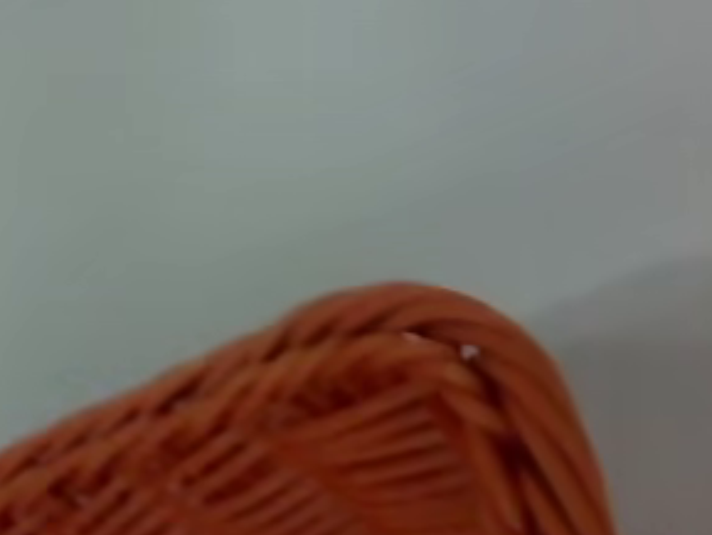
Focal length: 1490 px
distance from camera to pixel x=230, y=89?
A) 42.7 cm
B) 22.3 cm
A)
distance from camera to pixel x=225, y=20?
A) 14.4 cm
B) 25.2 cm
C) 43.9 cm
C)
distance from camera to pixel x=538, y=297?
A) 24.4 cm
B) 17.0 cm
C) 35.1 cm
C)
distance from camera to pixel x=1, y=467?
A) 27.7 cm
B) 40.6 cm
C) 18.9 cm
A)
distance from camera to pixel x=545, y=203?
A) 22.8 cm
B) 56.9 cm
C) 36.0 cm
C)
